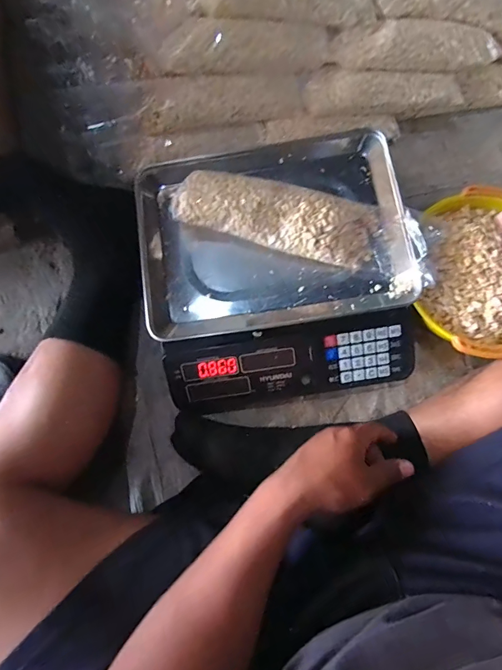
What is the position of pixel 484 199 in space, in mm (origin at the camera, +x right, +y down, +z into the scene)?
(310, -179, 512)

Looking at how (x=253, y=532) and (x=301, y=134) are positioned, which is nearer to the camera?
(x=253, y=532)

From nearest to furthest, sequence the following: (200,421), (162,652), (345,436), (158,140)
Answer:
1. (162,652)
2. (345,436)
3. (200,421)
4. (158,140)

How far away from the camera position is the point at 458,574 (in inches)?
14.96

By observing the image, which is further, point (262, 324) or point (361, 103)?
point (361, 103)

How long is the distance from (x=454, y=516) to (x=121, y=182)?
61.7cm

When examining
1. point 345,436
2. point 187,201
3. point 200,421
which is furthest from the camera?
point 200,421

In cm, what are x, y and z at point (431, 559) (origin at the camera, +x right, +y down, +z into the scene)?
(18.2, 22.6, 38.8)

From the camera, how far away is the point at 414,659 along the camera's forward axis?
0.256 metres

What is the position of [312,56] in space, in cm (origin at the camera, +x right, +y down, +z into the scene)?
(8.6, -38.6, 53.7)

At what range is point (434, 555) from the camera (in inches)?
15.40

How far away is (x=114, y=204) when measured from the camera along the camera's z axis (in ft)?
1.914

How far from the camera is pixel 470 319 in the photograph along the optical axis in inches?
18.92

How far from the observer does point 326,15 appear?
512 mm

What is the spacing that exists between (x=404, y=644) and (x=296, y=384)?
0.292 m

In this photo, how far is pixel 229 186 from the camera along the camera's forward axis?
17.64 inches

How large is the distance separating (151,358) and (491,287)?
44.7 cm

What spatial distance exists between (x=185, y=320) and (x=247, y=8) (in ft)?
1.345

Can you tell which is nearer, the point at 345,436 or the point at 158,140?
the point at 345,436

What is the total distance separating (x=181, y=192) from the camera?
0.457 meters

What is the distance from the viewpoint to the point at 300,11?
1.658 feet

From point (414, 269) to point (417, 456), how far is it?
0.221 m

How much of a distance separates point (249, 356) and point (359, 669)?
31.7 centimetres
